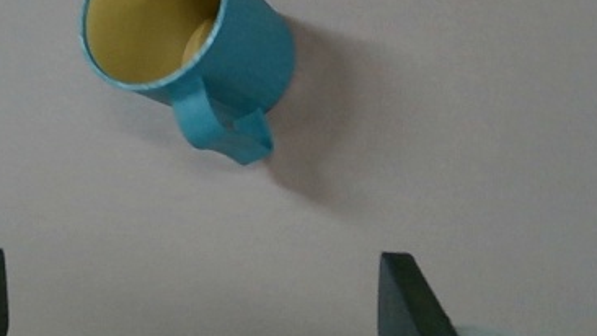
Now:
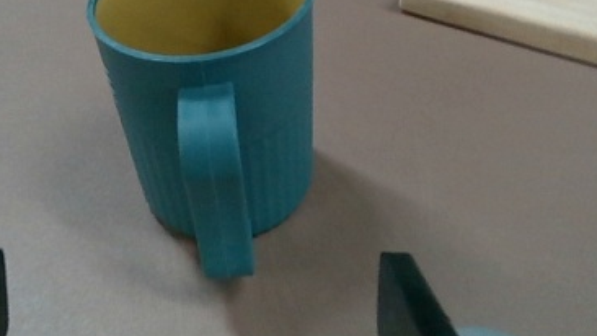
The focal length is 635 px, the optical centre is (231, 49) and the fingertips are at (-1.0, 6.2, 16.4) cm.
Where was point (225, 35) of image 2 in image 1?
out of view
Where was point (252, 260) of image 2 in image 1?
[269, 133]
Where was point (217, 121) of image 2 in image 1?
[202, 111]
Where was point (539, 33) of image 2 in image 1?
out of view
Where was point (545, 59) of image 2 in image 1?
out of view
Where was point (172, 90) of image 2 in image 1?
[166, 99]
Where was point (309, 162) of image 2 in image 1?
[285, 48]
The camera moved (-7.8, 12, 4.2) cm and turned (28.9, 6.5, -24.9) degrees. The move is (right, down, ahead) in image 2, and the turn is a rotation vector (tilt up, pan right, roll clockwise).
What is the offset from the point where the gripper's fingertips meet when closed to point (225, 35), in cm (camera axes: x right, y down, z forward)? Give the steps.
Match in image 1: out of view, so can't triangulate
Depth ≈ 28.1 cm
Right of the camera = (x - centre x) · depth / focal length = (225 - 231) · 28.1 / 635 = -0.3 cm
Down from the camera = (y - centre y) · depth / focal length = (35 - 49) · 28.1 / 635 = -0.6 cm
From the fingertips = (right, down, depth) - fingertips = (-0.3, -0.6, 28.1) - (-1.0, 6.2, 16.4) = (0.7, -6.8, 11.7) cm
If I closed now, would that point be between the fingertips? no
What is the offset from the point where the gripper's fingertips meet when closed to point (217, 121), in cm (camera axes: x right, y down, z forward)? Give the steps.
Match in image 1: (202, 111)
Lens distortion: small
Without the rotation = (202, 111) rotated by (-28.9, -6.5, 24.9) degrees = (9, 435)
Disparity in y = 435 - 121 = 314 px
Pixels from centre = 435 - 49 = 386 px
Depth = (focal length · move down - pixels from centre · move ahead) / disparity = (635 · 12 - 386 · 4.2) / 314 = (7620 - 1621.2) / 314 = 5998.8 / 314 = 19.1 cm
Right of the camera = (x - centre x) · depth / focal length = (217 - 231) · 19.1 / 635 = -0.4 cm
Down from the camera = (y - centre y) · depth / focal length = (121 - 49) · 19.1 / 635 = 2.2 cm
From the fingertips = (right, down, depth) - fingertips = (-0.4, 2.2, 19.1) - (-1.0, 6.2, 16.4) = (0.6, -4.0, 2.7) cm
If I closed now, would that point be between the fingertips? no
